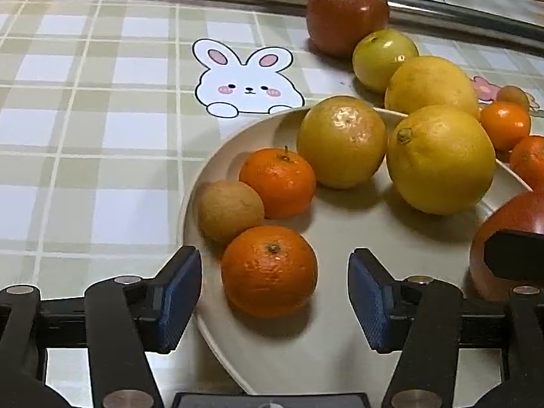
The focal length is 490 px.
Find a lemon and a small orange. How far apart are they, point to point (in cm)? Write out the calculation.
Lemon: at (438, 150), depth ≈ 22.2 cm
Small orange: at (268, 266), depth ≈ 17.4 cm
Difference across the image ≈ 9.0 cm
Depth difference = 22.2 − 17.4 = 4.8 cm
Distance = √(difference across the image² + depth difference²) = √(9.0² + 4.8²) = 10.2 cm
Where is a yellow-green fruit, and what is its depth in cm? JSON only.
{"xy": [384, 50], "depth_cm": 32.2}
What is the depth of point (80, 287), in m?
0.188
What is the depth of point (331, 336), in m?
0.188
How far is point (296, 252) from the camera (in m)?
0.179
